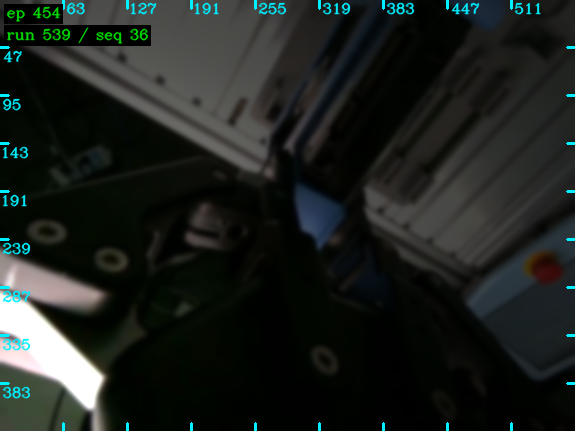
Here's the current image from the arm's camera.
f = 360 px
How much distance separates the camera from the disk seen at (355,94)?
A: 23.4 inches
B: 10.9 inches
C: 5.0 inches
C
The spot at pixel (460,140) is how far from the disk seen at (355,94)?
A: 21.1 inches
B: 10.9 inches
B
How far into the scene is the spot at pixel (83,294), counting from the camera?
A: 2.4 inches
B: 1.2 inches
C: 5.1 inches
A
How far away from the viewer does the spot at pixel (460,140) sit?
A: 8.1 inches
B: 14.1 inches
B
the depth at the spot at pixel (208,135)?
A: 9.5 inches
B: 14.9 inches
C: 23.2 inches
B
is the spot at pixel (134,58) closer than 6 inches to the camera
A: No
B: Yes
A
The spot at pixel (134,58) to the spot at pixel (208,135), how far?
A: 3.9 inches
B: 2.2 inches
A
